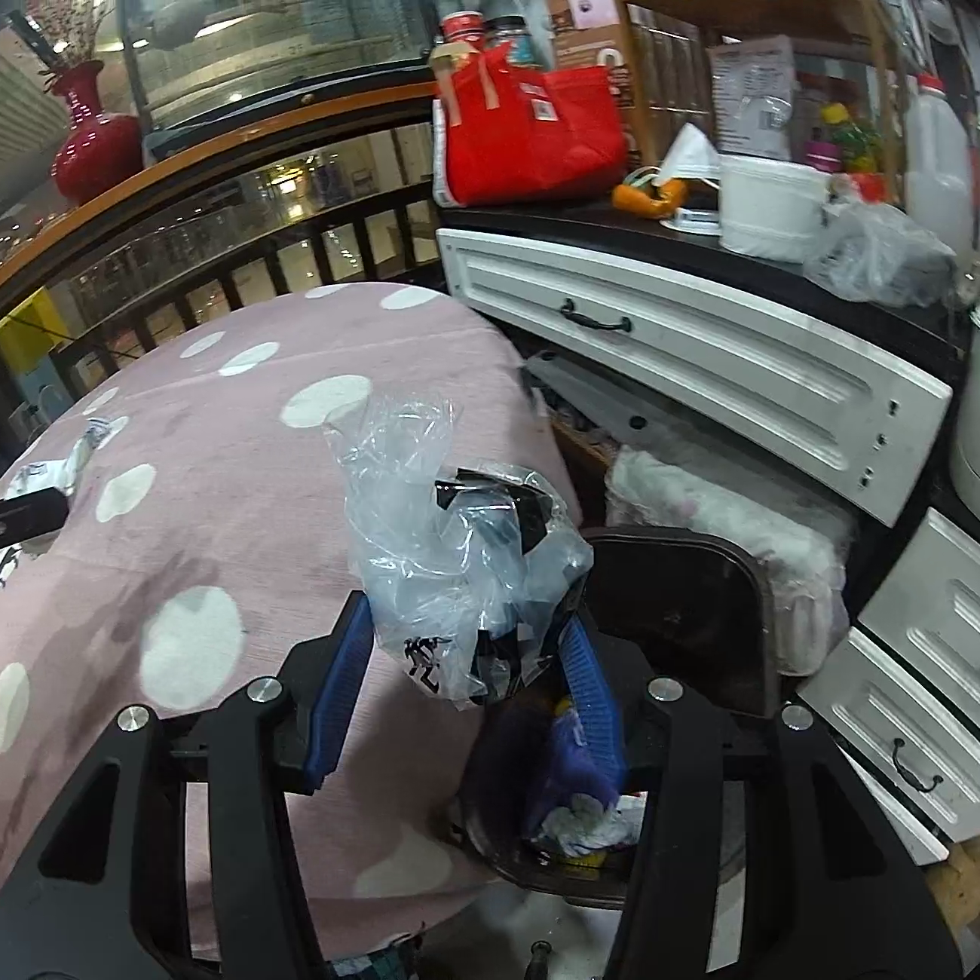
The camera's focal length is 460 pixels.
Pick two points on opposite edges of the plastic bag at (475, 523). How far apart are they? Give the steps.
Real span: about 5.6 cm
Edges: (365, 592), (545, 480)
Span in pixels = sqrt((545 - 365)^2 + (592 - 480)^2) = 212 px
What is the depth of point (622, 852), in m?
0.361
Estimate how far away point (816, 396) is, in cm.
31.2
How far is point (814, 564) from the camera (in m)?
0.376
